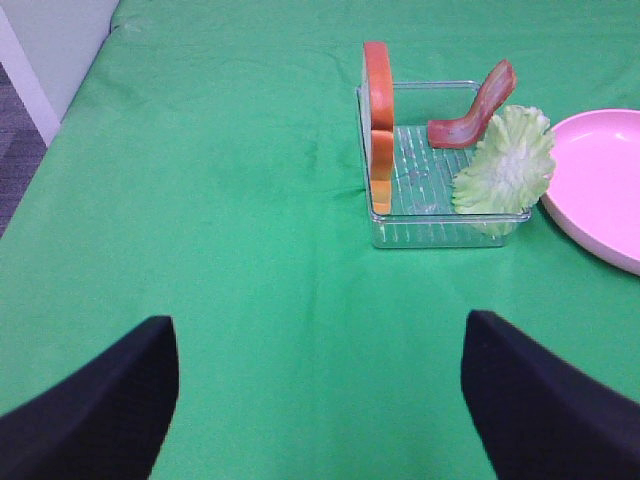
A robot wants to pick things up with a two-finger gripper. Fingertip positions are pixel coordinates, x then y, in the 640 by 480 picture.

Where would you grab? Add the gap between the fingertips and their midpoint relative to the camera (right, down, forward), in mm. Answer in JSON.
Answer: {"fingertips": [[448, 177], [477, 251]], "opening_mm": 89, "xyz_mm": [130, -6, 446]}

